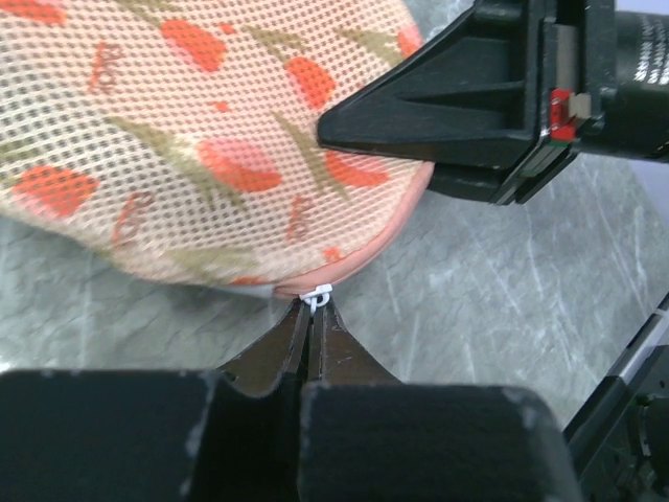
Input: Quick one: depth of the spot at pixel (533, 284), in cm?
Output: 30.6
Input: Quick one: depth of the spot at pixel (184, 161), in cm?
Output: 13.5
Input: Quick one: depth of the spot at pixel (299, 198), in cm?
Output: 15.4
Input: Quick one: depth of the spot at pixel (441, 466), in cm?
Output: 2.9
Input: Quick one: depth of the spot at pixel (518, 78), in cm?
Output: 15.3
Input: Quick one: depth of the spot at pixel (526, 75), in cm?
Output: 14.5
